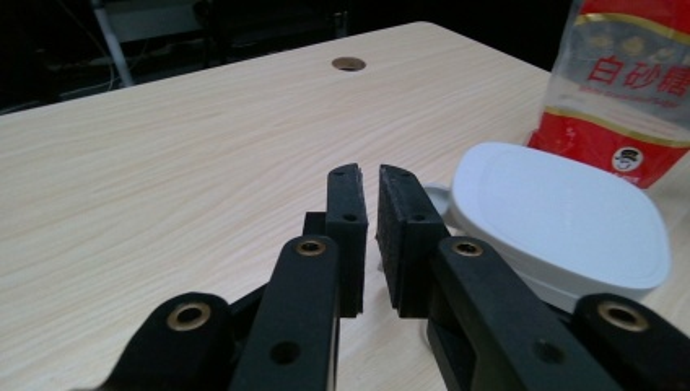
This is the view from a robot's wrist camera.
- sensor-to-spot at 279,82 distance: 0.45 m
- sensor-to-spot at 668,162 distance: 0.30 m
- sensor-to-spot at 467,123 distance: 0.41 m
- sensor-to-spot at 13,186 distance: 0.30 m
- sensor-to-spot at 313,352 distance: 0.05 m
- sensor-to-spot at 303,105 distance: 0.42 m
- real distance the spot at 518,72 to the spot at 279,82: 0.35 m
